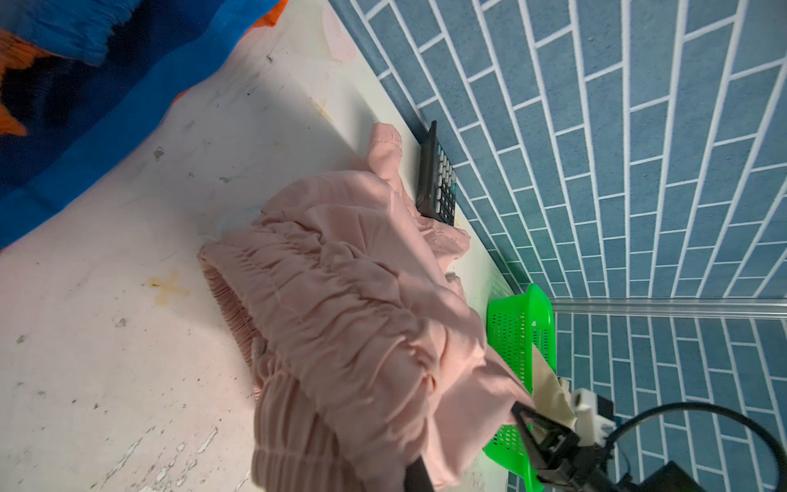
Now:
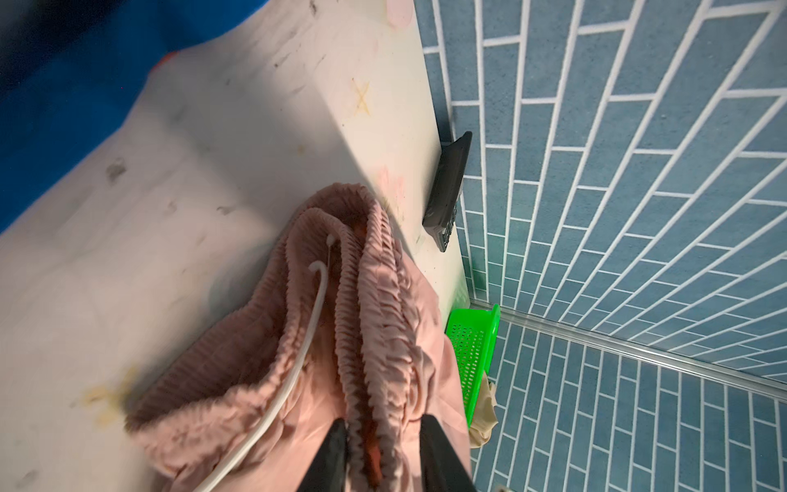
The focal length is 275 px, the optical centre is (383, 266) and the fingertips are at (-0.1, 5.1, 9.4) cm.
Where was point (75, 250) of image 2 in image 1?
[140, 194]
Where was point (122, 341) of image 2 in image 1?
[168, 251]
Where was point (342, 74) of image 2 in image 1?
[301, 95]
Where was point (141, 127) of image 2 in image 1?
[170, 131]
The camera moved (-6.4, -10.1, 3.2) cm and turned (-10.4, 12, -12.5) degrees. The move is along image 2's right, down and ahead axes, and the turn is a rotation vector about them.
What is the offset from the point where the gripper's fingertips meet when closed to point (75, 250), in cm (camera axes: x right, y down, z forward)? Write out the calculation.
Match in image 1: (140, 194)
Lens distortion: small
Corrected for the turn = (140, 194) rotated by (10.4, -12, 12.5) degrees = (15, 29)
Parallax in y = 29 − 250 = -221 px
Pixels from centre = 29 − 266 = -237 px
Depth = (focal length × move down − pixels from centre × move ahead) ÷ parallax = (275 × (-10.1) − (-237) × 3.2) ÷ (-221) = (-2777.5 − (-758.4)) ÷ (-221) = -2019.1 ÷ (-221) = 9.1 cm
Right of the camera = (x − centre x) × depth ÷ focal length = (75 − 383) × 9.1 ÷ 275 = -10.2 cm
Down from the camera = (y − centre y) × depth ÷ focal length = (250 − 266) × 9.1 ÷ 275 = -0.5 cm
From the fingertips = (right, down, depth) − fingertips = (-10.2, -0.5, 9.1) − (-0.1, 5.1, 9.4) = (-10.1, -5.6, -0.3) cm
Is that point where the fingertips would close? no
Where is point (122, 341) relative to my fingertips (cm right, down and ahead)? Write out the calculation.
Match in image 1: (168, 251)
Lens distortion: small
Corrected for the turn = (168, 251) rotated by (10.4, -12, 12.5) degrees = (58, 123)
Parallax in y = 123 − 341 = -218 px
Pixels from centre = 123 − 266 = -143 px
Depth = (focal length × move down − pixels from centre × move ahead) ÷ parallax = (275 × (-10.1) − (-143) × 3.2) ÷ (-218) = (-2777.5 − (-457.6)) ÷ (-218) = -2319.9 ÷ (-218) = 10.6 cm
Right of the camera ≈ -10.1 cm
Down from the camera ≈ 2.6 cm
From the fingertips = (right, down, depth) − fingertips = (-10.1, 2.6, 10.6) − (-0.1, 5.1, 9.4) = (-10.0, -2.5, 1.2) cm
Is that point where the fingertips would close? no
